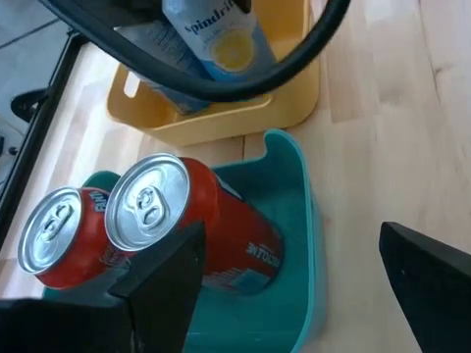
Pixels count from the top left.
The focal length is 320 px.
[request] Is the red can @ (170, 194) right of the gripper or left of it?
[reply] left
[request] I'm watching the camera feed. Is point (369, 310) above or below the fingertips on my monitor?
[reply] In the picture, point (369, 310) is below the fingertips.
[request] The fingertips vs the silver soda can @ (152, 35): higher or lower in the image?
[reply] The fingertips are lower in the image.
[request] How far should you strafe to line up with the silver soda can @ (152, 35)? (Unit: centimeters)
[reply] Approximately 10.8 centimeters to the left.
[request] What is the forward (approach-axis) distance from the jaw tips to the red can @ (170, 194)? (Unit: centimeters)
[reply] 5.0 centimeters forward.
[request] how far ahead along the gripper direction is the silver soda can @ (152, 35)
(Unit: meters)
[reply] 0.201 meters or so.
